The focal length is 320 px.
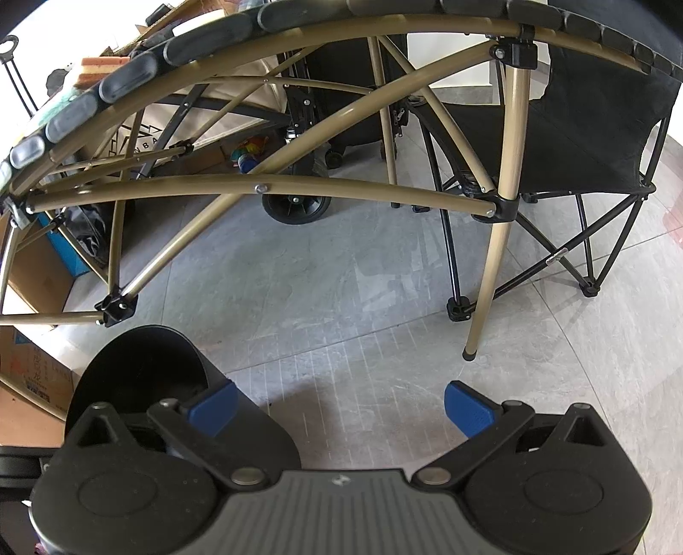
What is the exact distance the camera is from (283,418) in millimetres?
497

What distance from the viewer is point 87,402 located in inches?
10.59

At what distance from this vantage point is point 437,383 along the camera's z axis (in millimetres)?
485

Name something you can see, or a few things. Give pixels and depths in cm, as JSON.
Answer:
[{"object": "bin", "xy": [141, 363], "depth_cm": 32.4}, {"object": "black folding chair", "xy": [589, 141], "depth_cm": 34.7}]

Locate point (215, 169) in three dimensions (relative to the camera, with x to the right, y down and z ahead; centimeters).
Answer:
(-48.6, -52.7, 106.2)

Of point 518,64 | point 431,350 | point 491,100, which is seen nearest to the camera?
point 518,64

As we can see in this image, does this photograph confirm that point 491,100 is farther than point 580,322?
Yes

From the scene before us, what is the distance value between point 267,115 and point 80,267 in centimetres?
87.5

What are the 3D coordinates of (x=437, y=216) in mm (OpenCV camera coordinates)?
(221, -214, 704)

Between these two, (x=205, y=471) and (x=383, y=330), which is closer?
(x=205, y=471)

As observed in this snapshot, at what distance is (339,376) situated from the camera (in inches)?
20.63

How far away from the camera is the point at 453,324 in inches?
21.27

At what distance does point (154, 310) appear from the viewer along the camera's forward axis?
698 mm

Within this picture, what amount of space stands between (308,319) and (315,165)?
1.140ft

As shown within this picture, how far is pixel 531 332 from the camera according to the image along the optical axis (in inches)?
19.60

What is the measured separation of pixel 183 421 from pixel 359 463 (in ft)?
1.37

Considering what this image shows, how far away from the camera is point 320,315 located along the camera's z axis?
60.1 cm

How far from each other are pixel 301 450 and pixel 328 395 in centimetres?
10.2
